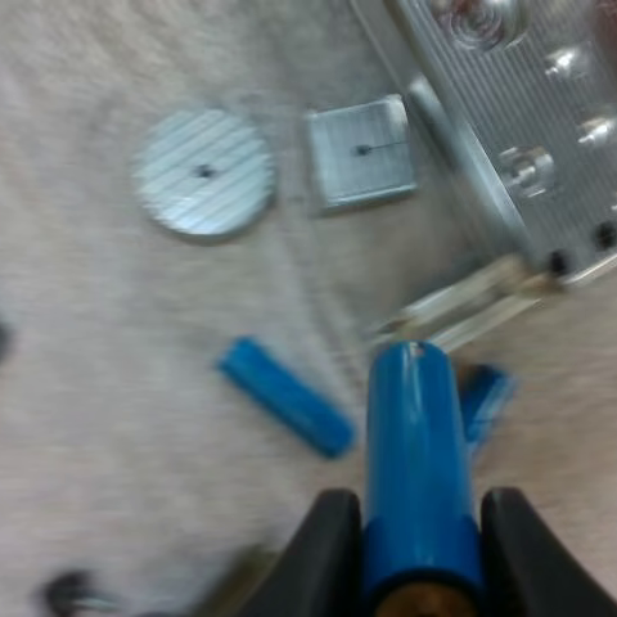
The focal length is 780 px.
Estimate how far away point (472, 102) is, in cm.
29.6
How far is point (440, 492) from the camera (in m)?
0.109
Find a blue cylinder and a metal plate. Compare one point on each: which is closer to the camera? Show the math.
Blue cylinder: at (422, 527), depth ≈ 10.1 cm
Metal plate: at (205, 172), depth ≈ 30.4 cm
Compare the depths: 10.1 < 30.4
Answer: blue cylinder
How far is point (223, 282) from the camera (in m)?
0.330
